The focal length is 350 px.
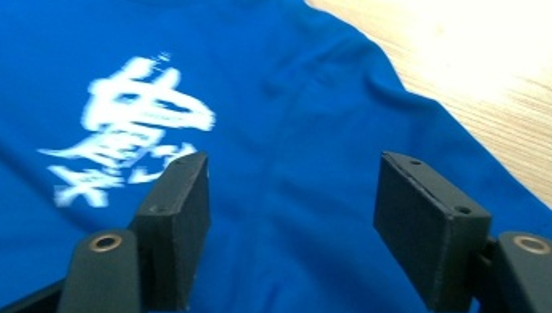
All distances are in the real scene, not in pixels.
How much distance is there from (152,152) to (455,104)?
137 millimetres

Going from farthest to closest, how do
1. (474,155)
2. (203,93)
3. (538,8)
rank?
(538,8)
(203,93)
(474,155)

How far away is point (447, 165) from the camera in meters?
0.133

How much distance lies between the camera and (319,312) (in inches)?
4.60

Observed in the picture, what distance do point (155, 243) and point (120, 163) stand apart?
90 mm

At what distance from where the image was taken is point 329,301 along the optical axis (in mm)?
119

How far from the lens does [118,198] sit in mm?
129

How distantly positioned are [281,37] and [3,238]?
0.153 metres

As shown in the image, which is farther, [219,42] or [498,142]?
[219,42]

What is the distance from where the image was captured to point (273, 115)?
0.156 m

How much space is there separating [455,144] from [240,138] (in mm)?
88

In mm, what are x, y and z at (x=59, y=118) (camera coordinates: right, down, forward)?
(-102, -18, 158)

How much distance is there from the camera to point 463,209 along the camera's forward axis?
0.234 ft

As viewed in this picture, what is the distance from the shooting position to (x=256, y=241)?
0.421 ft

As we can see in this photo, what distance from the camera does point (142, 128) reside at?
0.155 metres

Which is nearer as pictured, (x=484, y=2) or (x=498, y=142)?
(x=498, y=142)

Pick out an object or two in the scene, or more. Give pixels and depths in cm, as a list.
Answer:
- blue cloth [308,126]: 15.3 cm

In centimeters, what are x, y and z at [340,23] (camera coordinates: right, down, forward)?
(3.4, -7.1, 18.7)
